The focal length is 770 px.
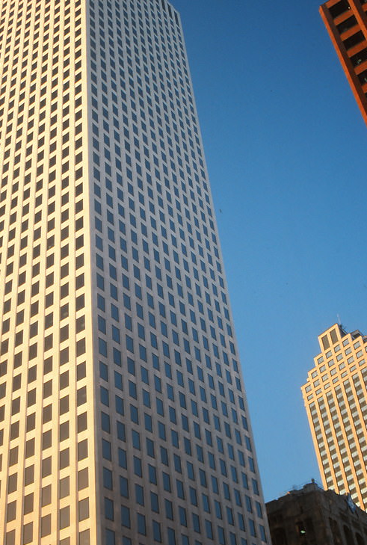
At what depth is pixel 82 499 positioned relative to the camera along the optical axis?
237 ft

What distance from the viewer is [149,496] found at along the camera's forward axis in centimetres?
7848

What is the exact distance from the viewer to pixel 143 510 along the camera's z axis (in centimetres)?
7620

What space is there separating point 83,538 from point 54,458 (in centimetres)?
1017

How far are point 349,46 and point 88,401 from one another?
149 ft

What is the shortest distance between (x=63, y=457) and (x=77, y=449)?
77.1 inches

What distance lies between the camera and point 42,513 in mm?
74524

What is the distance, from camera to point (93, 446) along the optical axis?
74.6 meters

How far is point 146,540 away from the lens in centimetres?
7439

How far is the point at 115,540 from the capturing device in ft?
232

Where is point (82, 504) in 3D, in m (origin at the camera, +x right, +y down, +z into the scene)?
(-9.54, 21.90, 71.84)

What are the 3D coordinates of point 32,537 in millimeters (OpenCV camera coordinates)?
(-14708, 25776, 73886)

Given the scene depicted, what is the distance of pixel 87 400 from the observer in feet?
258

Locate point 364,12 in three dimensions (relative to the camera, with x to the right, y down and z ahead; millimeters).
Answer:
(18475, -26568, 79600)

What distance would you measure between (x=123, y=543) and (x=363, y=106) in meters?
47.4

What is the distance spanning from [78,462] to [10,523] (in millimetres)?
10129

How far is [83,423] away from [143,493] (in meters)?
9.41

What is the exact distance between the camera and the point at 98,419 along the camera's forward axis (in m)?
77.1
